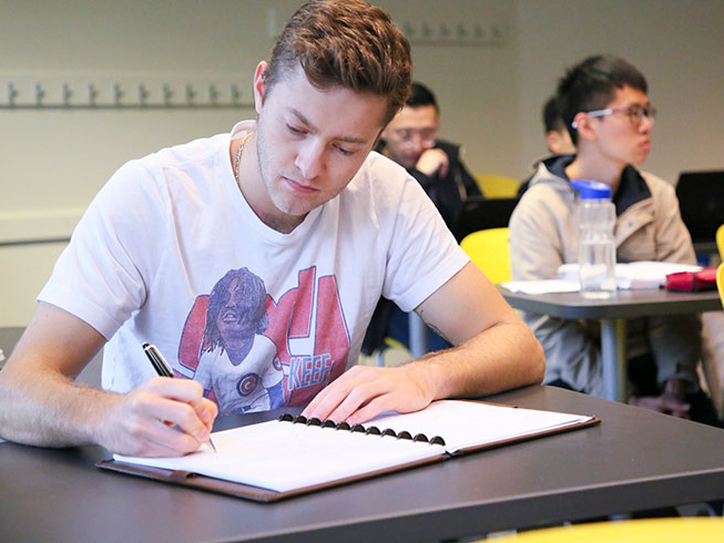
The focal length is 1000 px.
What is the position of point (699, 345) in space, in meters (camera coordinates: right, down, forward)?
(1.00, 0.22, 2.97)

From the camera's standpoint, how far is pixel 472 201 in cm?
403

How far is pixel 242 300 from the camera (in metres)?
1.57

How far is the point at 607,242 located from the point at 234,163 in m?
1.34

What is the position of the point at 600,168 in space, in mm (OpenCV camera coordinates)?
(749, -322, 3156)

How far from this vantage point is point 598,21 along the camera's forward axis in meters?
6.15

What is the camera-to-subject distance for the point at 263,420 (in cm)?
128

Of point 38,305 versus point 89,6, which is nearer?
point 38,305

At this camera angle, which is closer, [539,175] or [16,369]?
[16,369]

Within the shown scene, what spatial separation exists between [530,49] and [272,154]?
15.7 ft

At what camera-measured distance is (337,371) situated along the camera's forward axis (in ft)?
5.32

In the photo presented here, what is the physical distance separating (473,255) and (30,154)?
8.08 ft

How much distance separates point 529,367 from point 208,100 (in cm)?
384

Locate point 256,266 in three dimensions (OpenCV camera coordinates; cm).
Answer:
(-17, -1, 159)

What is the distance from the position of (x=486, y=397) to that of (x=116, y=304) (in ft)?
1.80

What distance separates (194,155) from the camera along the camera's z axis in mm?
1642

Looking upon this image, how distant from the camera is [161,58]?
4957mm

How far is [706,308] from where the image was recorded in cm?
243

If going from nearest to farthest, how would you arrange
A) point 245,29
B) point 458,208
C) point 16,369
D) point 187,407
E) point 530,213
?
point 187,407, point 16,369, point 530,213, point 458,208, point 245,29

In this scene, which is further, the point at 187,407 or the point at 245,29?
the point at 245,29

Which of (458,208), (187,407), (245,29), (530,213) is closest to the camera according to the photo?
(187,407)

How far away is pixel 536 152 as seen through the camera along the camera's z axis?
19.7 ft

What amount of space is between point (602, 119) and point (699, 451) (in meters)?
2.28
